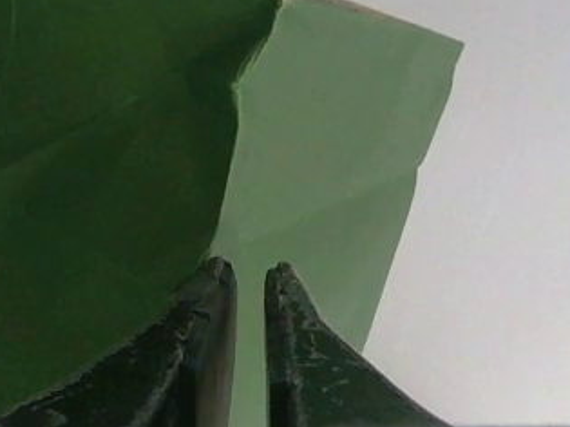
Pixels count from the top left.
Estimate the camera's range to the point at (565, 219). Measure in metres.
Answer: 0.596 meters
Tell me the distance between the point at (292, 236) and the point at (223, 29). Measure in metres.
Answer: 0.071 meters
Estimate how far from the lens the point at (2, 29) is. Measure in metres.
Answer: 0.150 meters
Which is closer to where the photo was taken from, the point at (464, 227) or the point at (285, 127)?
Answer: The point at (285, 127)
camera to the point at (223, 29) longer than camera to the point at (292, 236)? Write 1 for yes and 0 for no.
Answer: 0
